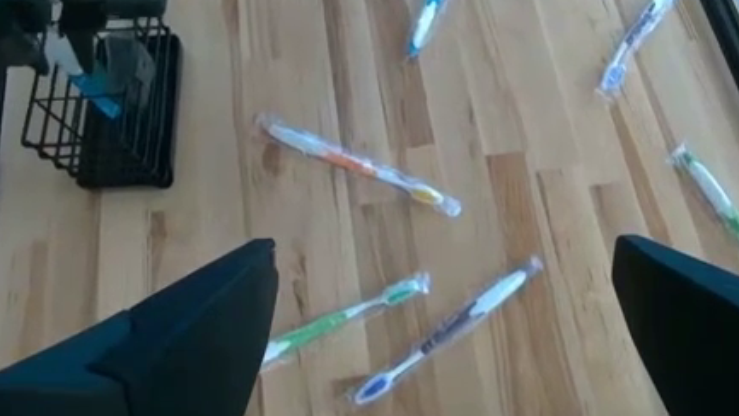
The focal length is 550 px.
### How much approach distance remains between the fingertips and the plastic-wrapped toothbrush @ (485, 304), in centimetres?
29.9

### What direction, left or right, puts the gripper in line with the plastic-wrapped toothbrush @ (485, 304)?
right

